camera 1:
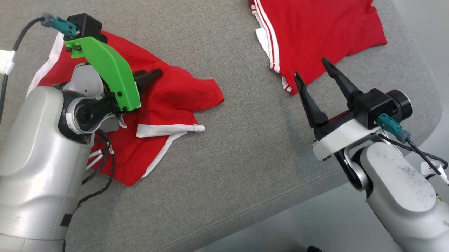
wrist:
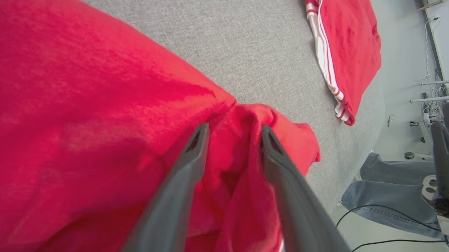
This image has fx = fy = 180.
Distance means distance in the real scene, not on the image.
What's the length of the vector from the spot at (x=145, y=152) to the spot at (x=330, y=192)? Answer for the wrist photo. Roughly 10.8 in.
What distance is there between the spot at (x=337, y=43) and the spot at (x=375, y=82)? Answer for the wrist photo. Roughly 7.9 in.
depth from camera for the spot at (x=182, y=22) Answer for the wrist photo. Roughly 5.5 in.
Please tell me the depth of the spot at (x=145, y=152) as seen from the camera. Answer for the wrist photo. Roughly 4.3 in.
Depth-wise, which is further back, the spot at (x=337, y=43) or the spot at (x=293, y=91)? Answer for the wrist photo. The spot at (x=337, y=43).
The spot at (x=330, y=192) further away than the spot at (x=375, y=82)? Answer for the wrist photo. No.
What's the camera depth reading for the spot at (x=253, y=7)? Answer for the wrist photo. Roughly 7.3 in.
